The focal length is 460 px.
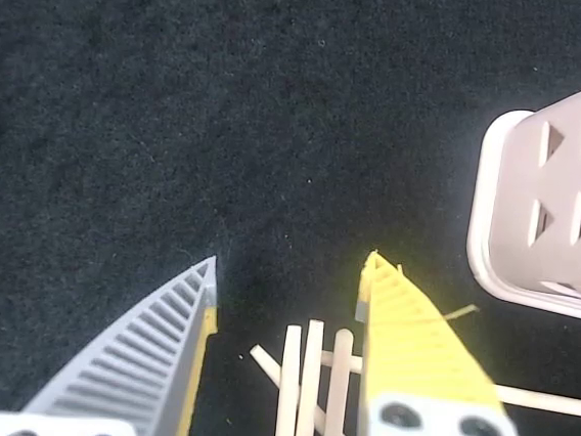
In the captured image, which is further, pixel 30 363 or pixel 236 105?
pixel 236 105

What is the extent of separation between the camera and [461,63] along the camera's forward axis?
0.598 ft

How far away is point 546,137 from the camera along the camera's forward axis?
0.152 meters

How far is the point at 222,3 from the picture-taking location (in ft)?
0.530

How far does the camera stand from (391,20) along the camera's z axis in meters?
0.177

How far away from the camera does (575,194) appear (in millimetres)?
135

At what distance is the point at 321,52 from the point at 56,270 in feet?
0.380

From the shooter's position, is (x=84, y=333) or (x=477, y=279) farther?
(x=477, y=279)

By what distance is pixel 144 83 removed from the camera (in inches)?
5.98

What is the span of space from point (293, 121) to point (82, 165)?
7.1 centimetres

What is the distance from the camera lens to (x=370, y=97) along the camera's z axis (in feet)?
0.561

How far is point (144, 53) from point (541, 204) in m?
0.136

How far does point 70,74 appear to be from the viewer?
0.147 m

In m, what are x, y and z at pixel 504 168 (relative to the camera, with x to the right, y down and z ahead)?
(0.076, -0.018, 0.169)

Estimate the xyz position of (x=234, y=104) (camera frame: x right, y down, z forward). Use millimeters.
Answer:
(-19, -39, 158)

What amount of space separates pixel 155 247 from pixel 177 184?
0.021 meters

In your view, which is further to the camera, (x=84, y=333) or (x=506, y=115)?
(x=506, y=115)
